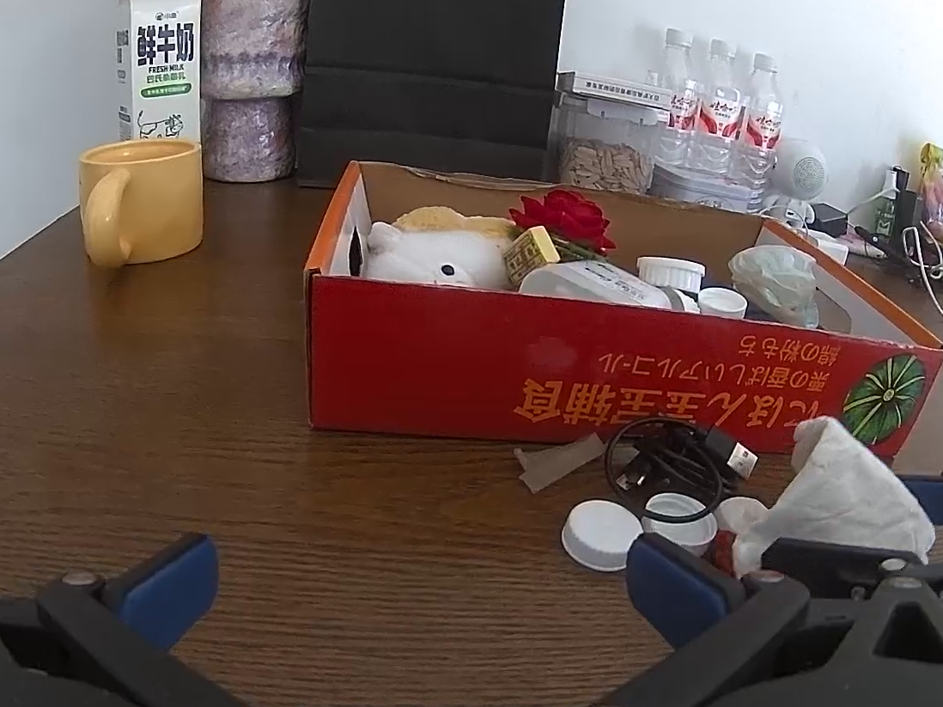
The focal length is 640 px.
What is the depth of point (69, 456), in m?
0.242
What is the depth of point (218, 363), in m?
0.317
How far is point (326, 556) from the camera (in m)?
0.214
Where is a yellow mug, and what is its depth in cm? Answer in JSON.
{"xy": [137, 189], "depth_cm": 39.5}
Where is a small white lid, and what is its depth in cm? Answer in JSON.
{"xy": [600, 530], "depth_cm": 22.2}
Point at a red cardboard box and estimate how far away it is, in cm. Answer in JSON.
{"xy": [419, 360], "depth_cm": 25.5}
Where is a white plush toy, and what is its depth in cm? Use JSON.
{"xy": [434, 243], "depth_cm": 32.3}
